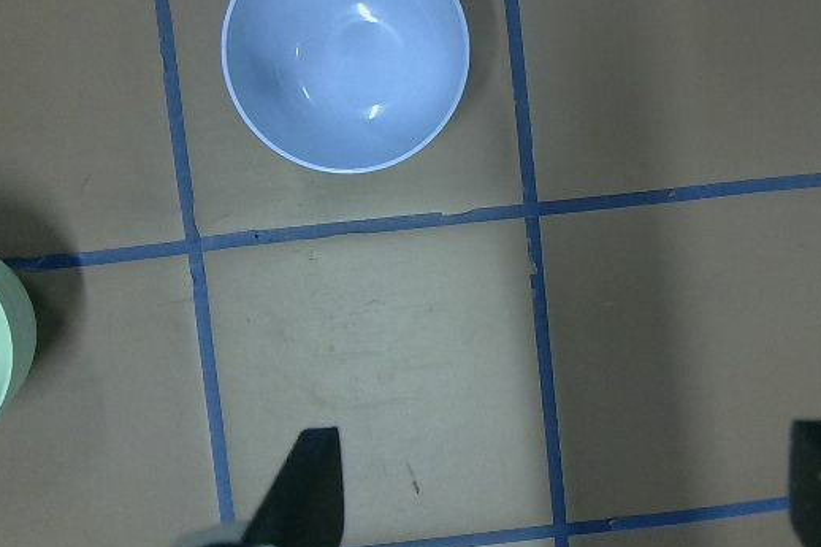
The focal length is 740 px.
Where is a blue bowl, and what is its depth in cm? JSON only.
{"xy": [346, 54], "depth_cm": 50.9}
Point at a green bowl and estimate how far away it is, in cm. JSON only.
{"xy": [15, 333], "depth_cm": 46.8}
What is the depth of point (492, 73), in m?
0.524
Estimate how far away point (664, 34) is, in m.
0.523
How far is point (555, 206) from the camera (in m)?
0.534
